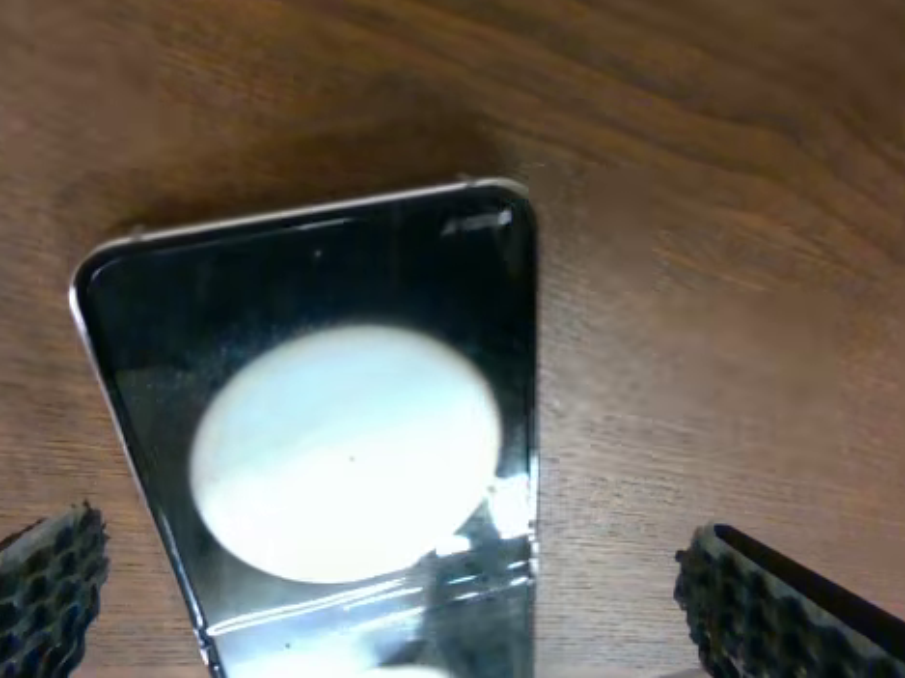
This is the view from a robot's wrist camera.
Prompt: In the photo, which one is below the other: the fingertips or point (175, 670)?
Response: In the photo, point (175, 670) is below the fingertips.

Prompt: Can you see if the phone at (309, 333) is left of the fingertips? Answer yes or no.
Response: yes

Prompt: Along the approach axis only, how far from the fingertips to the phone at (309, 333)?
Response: Still 1.7 cm.

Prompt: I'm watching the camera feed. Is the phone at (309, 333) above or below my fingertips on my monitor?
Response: The phone at (309, 333) appears above the fingertips in the camera image.

